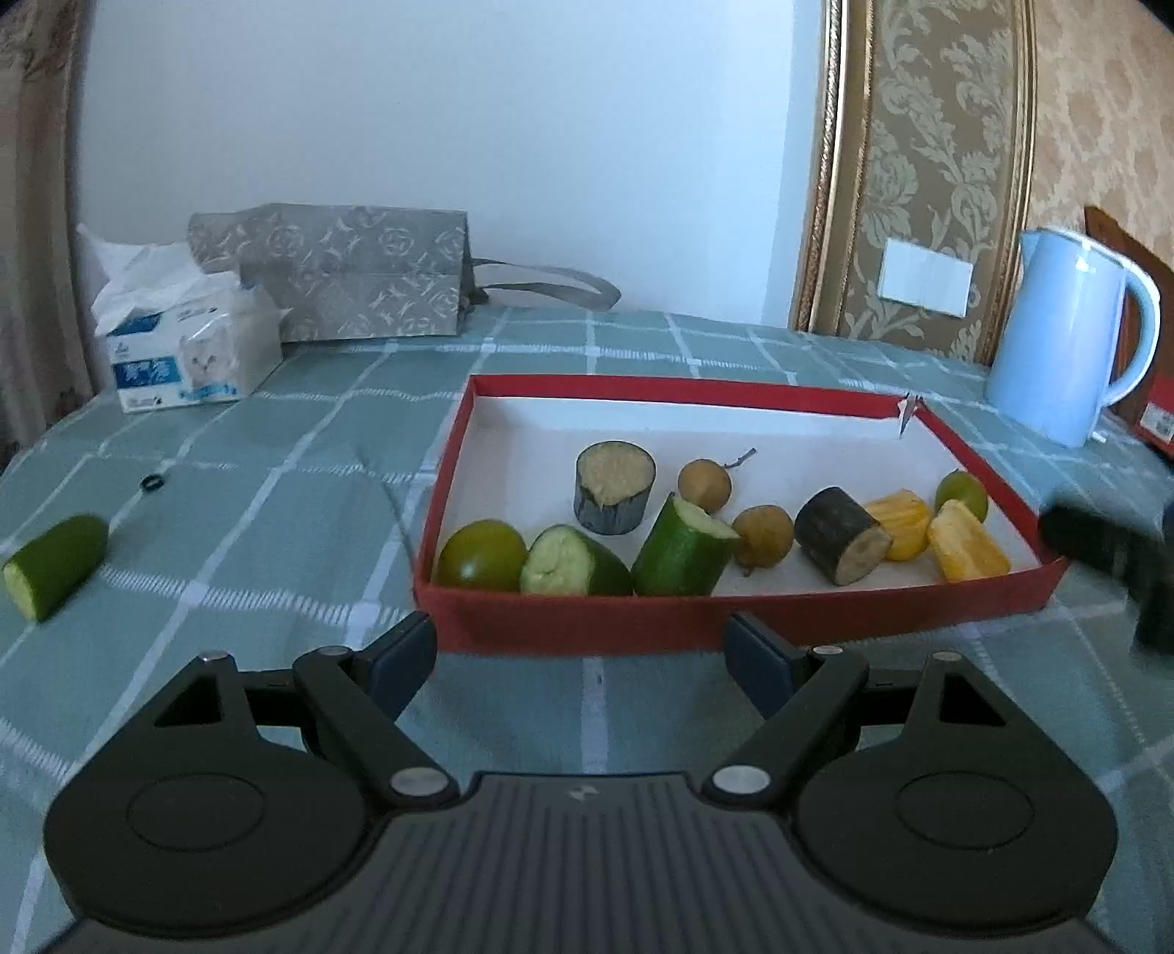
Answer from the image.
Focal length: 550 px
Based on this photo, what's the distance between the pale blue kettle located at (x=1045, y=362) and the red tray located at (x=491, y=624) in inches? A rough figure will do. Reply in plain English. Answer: About 24 inches, straight-line.
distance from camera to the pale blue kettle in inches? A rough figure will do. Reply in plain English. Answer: Maybe 17 inches.
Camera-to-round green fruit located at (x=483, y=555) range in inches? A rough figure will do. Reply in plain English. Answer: 8 inches from the camera.
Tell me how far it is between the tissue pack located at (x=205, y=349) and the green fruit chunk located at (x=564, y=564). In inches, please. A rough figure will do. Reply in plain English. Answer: Approximately 13 inches.
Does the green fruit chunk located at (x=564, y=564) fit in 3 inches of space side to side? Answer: yep
